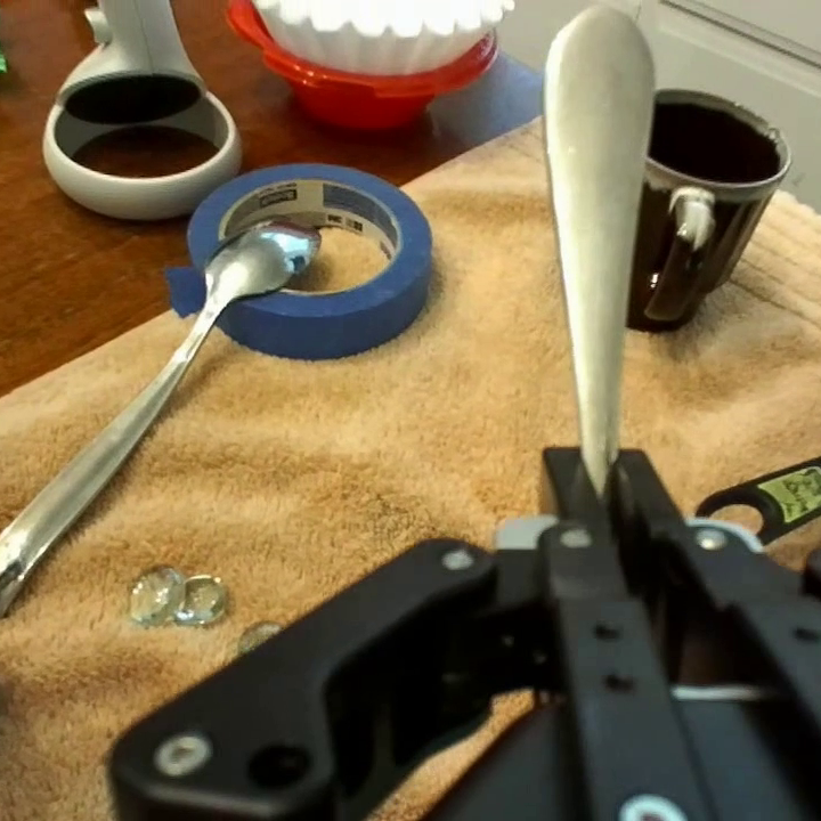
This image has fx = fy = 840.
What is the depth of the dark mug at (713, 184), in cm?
37.4
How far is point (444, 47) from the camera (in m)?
0.420
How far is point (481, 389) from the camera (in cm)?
36.1
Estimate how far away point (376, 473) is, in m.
0.321
